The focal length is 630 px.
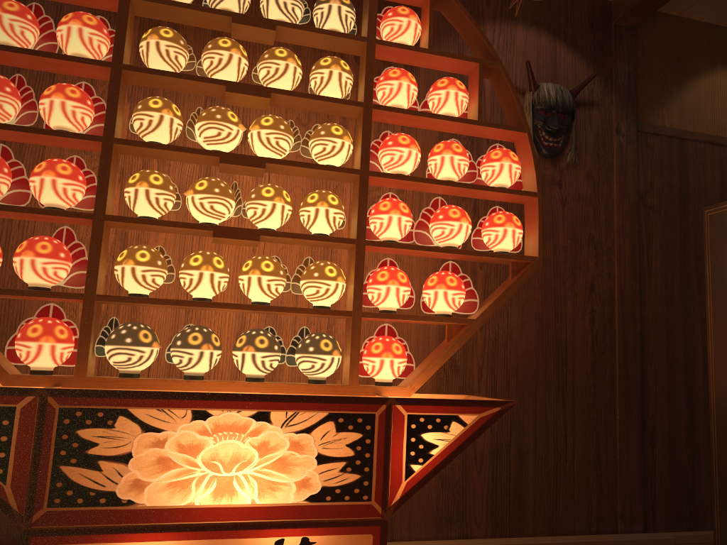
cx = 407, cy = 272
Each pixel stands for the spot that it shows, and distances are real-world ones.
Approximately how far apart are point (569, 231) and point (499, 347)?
634mm

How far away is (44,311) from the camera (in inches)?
69.0

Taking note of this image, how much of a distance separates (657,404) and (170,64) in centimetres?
242

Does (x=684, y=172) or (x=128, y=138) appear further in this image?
(x=684, y=172)

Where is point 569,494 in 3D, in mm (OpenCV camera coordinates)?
(692, 948, 2674)

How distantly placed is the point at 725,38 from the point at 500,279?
6.07ft

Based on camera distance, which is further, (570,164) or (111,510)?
(570,164)

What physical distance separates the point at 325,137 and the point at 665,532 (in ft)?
7.31

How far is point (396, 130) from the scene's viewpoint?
2.67 m

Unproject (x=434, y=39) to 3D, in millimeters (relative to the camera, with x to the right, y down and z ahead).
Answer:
(119, -1035, 2785)

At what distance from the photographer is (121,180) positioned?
2.33 meters

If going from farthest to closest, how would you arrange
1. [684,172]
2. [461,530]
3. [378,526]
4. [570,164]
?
[684,172] → [570,164] → [461,530] → [378,526]

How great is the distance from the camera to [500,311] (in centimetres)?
270

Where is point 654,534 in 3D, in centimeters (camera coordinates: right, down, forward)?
(106, 113, 269)

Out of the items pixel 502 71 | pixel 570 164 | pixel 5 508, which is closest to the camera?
pixel 5 508

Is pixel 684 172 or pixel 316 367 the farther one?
pixel 684 172

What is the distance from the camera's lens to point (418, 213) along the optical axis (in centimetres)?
265

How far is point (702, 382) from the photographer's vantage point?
2943mm

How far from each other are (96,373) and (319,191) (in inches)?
42.3

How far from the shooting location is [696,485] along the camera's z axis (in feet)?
9.38

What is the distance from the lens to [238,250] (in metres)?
2.42

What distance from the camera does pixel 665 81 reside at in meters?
3.12

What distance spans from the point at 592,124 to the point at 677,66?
0.62 meters
